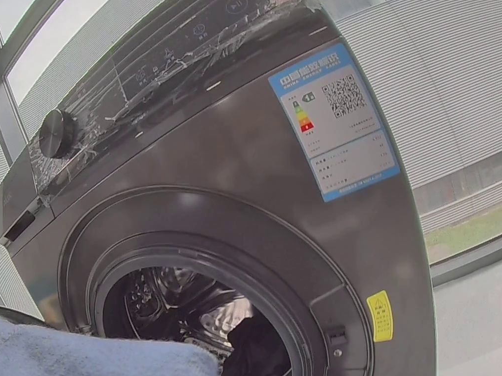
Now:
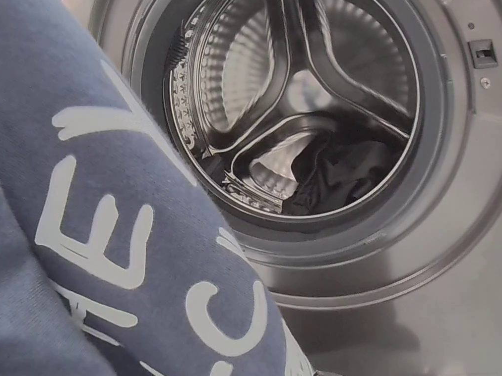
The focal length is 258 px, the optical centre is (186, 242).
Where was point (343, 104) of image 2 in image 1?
hidden
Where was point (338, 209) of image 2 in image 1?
out of view
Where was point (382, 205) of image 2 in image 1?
out of view
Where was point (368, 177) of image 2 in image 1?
[275, 368]
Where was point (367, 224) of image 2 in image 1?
out of view
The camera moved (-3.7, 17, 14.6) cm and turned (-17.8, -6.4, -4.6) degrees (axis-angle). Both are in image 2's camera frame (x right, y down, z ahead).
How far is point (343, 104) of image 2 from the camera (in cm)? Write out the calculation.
In image 1: hidden, so can't triangulate
Estimated depth ≈ 37.5 cm
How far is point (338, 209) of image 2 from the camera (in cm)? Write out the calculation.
In image 1: out of view, so can't triangulate
Estimated depth ≈ 28.9 cm
